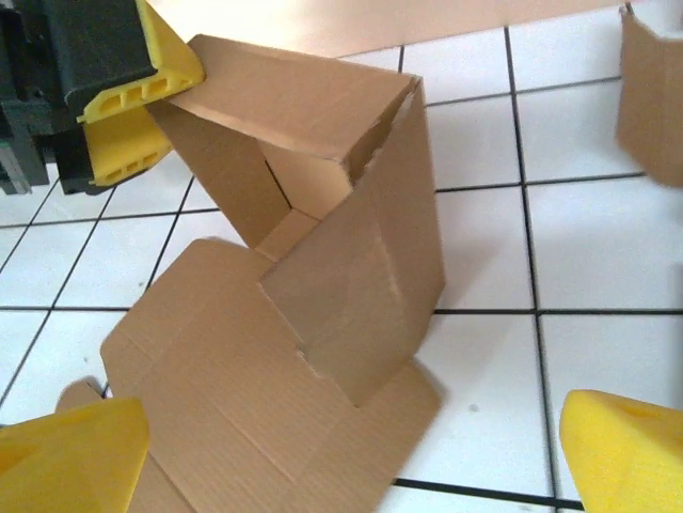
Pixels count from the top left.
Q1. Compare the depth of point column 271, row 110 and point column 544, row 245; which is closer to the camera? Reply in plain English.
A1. Of point column 271, row 110 and point column 544, row 245, the lower depth value goes to point column 271, row 110.

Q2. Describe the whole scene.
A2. A black and yellow gripper at the upper left is at the edge of an open cardboard box on a tiled floor. More brown cardboard lies below it and at the right edge. Two yellow fingertips show in the bottom corners.

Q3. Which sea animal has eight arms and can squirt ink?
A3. An octopus

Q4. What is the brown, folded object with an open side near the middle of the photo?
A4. It is an open cardboard box.

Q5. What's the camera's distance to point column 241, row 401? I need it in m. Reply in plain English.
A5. The picture puts point column 241, row 401 at a depth of 0.276 m.

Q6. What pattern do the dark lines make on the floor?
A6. A grid

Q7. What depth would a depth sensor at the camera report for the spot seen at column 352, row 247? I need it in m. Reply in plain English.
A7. From the lens, the spot seen at column 352, row 247 is about 0.156 m away.

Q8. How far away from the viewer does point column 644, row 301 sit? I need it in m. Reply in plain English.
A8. From where the picture was taken, point column 644, row 301 is about 0.237 m away.

